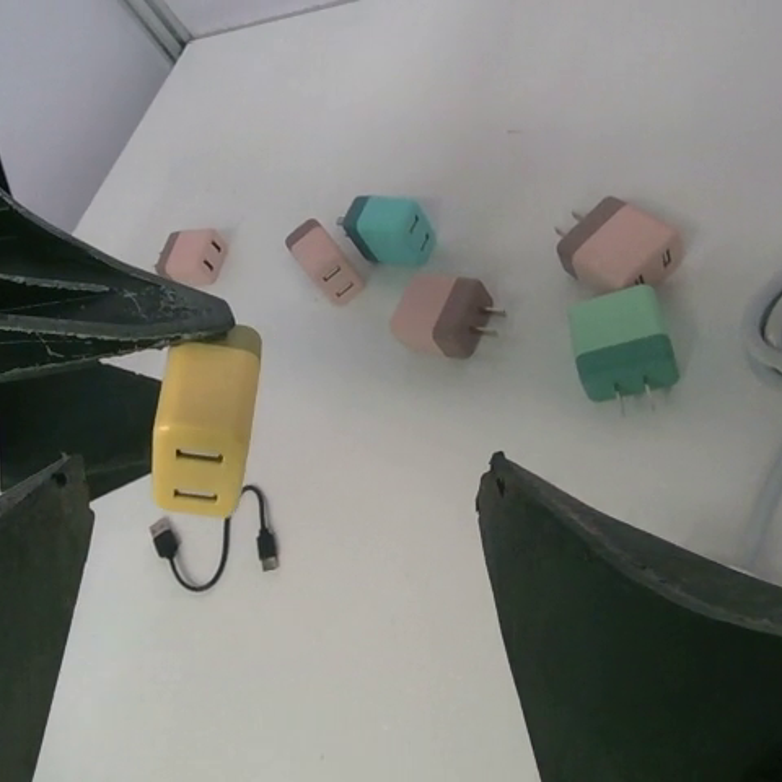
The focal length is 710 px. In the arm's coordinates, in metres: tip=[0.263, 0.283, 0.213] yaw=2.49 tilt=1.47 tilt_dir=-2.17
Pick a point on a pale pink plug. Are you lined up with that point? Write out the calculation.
Pale pink plug: at (318, 253)
Going straight down, the gripper lands at: (549, 653)
Offset right in the picture ≈ -0.086 m
Offset up in the picture ≈ 0.246 m
Picture right, in the arm's axes = (cos(yaw), sin(yaw)) = (cos(2.49), sin(2.49)) = (-0.795, 0.606)
Picture up, in the arm's axes = (-sin(yaw), cos(yaw)) = (-0.606, -0.795)
Move = offset right × picture right + offset up × picture up = -0.086 × (-0.795, 0.606) + 0.246 × (-0.606, -0.795) = (-0.081, -0.248) m
New position = tip + move = (0.263, 0.283) + (-0.081, -0.248) = (0.182, 0.035) m
Length of the move = √((-0.081)² + (-0.248)²) = 0.261 m
Lined up (within 0.02 m)? 0.261 ≥ 0.02, so no
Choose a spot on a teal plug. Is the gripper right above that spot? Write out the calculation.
Teal plug: at (390, 232)
Going straight down, the gripper lands at: (549, 653)
Offset right in the picture ≈ -0.038 m
Offset up in the picture ≈ 0.243 m
Picture right, in the arm's axes = (cos(yaw), sin(yaw)) = (cos(2.49), sin(2.49)) = (-0.795, 0.606)
Picture up, in the arm's axes = (-sin(yaw), cos(yaw)) = (-0.606, -0.795)
Move = offset right × picture right + offset up × picture up = -0.038 × (-0.795, 0.606) + 0.243 × (-0.606, -0.795) = (-0.117, -0.216) m
New position = tip + move = (0.263, 0.283) + (-0.117, -0.216) = (0.146, 0.067) m
Length of the move = √((-0.117)² + (-0.216)²) = 0.246 m
Lined up (within 0.02 m)? 0.246 ≥ 0.02, so no
